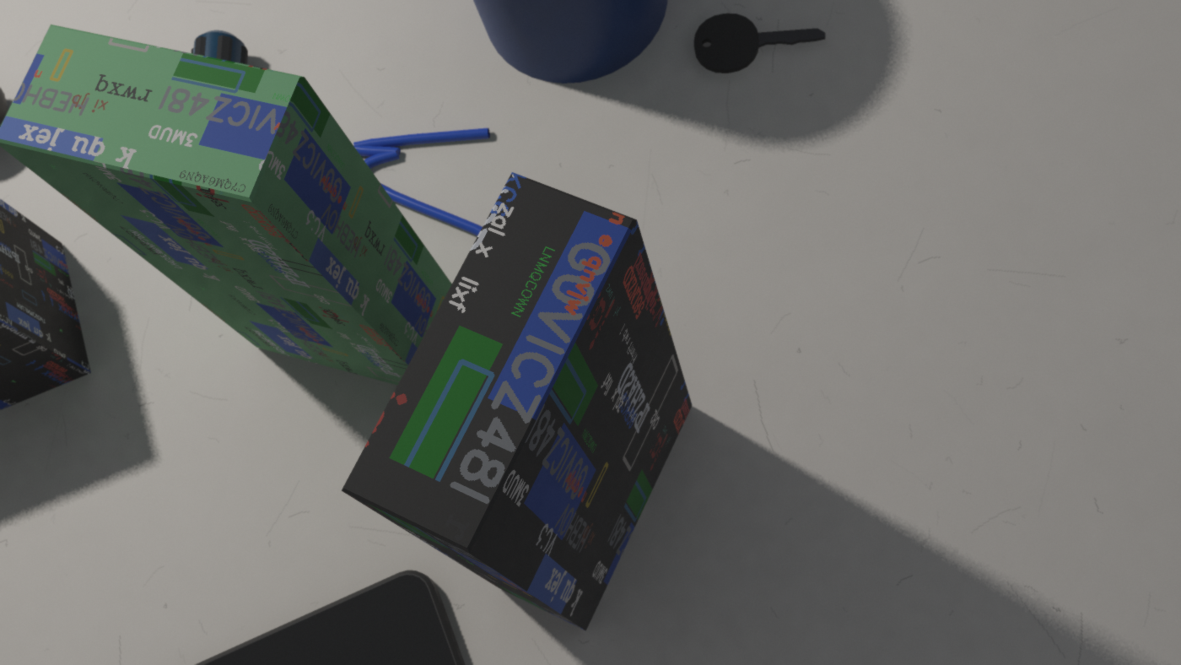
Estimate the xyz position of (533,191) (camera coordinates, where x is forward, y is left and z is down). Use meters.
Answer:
(0.320, 0.015, -0.036)

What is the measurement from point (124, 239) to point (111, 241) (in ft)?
0.475

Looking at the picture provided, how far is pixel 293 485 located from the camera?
19.15 inches

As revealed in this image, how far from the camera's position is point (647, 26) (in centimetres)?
51.6

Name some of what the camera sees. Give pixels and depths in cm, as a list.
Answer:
- key (741, 41): 51.7 cm

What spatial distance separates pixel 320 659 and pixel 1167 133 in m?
0.374

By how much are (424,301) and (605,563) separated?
114 millimetres

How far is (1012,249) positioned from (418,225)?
0.771ft

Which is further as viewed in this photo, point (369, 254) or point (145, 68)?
point (369, 254)

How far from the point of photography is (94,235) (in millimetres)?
539

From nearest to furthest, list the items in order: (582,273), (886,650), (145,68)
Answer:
(582,273) → (145,68) → (886,650)

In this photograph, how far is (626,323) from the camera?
34.2 cm

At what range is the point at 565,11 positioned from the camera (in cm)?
47.8

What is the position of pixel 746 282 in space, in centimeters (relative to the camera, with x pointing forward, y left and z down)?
(48.4, -6.1, -1.9)

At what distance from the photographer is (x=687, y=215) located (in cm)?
49.8

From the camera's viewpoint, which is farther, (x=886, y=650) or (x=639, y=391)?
(x=886, y=650)

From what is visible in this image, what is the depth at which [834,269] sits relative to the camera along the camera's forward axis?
1.576 feet

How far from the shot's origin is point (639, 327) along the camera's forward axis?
1.166ft
